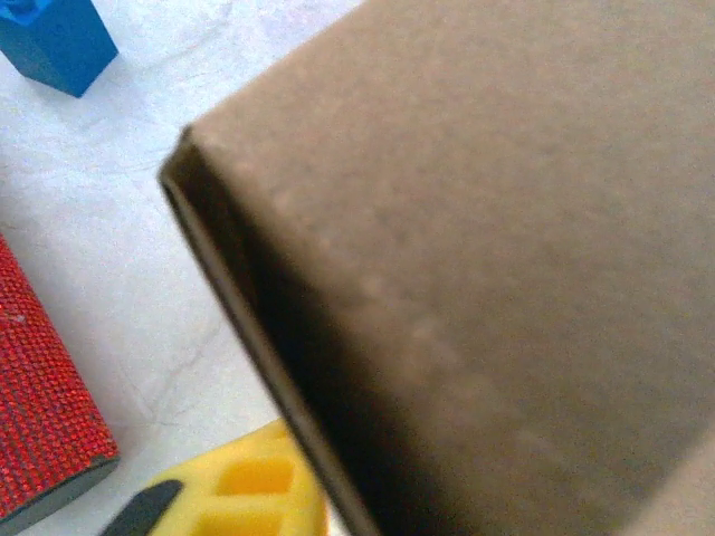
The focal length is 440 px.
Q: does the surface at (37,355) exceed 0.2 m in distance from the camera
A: no
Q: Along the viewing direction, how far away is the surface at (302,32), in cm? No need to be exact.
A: around 22 cm
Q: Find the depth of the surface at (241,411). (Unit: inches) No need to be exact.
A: around 6 in
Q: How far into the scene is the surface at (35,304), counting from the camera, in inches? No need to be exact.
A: around 6 in
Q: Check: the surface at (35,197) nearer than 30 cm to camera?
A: yes
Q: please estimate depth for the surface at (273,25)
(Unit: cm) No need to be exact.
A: around 22 cm
